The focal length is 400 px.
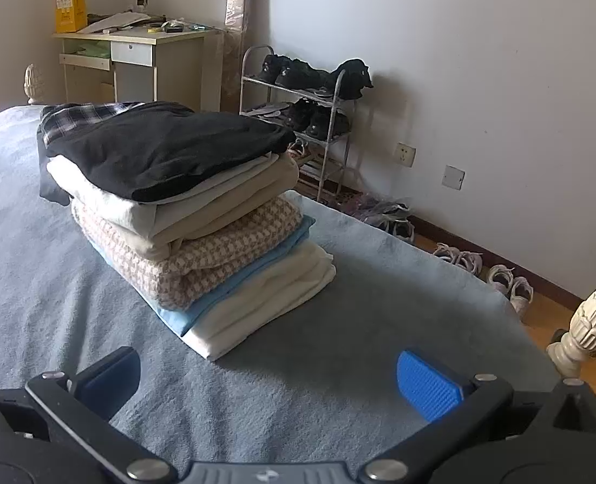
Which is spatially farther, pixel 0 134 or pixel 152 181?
pixel 0 134

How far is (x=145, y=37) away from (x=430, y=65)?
108.6 cm

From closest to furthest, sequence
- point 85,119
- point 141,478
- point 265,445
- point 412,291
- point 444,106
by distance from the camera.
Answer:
point 141,478 < point 265,445 < point 412,291 < point 85,119 < point 444,106

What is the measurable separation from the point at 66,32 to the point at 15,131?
1020 mm

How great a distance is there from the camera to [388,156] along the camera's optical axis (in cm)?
163.7

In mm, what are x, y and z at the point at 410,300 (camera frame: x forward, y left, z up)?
(487, -141, -71)

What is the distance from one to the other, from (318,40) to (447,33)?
52.4cm

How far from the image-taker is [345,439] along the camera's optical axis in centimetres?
31.8

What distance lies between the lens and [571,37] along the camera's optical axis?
41.47 inches

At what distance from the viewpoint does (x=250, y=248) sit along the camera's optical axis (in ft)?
1.316

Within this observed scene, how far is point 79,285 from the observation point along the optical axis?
45.2 centimetres

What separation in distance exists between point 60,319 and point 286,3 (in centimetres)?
155.4

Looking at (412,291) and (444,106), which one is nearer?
(412,291)

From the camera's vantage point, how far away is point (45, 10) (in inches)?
57.97

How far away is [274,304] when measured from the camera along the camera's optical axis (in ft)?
1.426

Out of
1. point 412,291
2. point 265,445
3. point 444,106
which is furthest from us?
point 444,106

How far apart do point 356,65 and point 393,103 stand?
0.252 metres

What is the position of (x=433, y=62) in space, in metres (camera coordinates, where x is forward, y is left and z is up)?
(1.358, -0.517, 0.681)

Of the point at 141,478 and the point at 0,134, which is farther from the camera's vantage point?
the point at 0,134

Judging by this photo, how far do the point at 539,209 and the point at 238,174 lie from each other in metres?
1.481

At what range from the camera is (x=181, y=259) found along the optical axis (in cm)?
34.2

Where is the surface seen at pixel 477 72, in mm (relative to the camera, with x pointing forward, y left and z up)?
(1299, -667, 635)

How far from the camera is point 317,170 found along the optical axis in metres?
1.719
